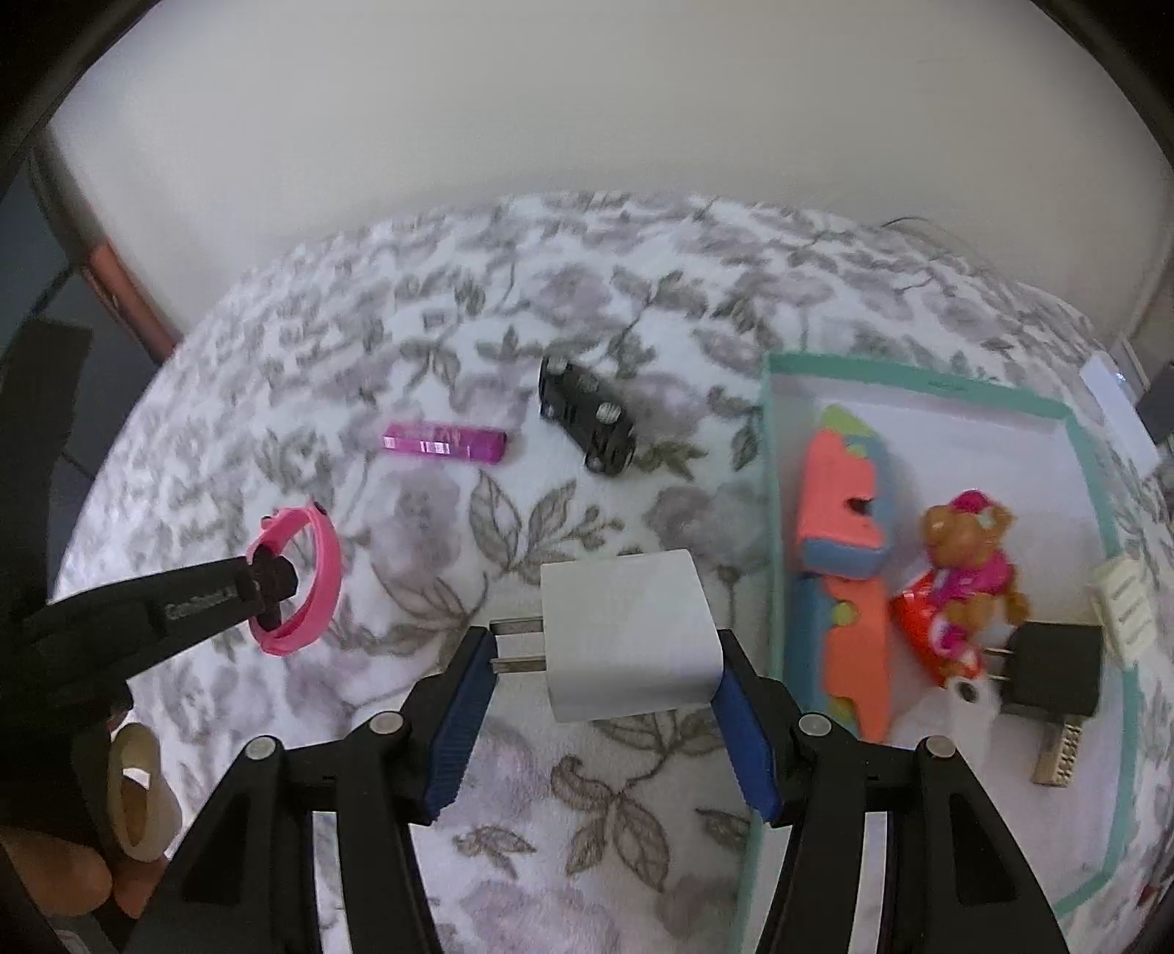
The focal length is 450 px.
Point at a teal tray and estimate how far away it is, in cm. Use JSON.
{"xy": [767, 412], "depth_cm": 18.6}
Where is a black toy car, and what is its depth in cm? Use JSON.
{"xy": [588, 419], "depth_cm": 20.3}
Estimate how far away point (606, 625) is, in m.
0.101
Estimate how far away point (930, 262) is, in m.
0.270
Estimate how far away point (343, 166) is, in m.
0.402
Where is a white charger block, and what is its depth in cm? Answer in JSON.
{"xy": [624, 632], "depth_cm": 10.0}
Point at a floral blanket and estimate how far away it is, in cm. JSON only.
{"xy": [602, 808], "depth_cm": 15.0}
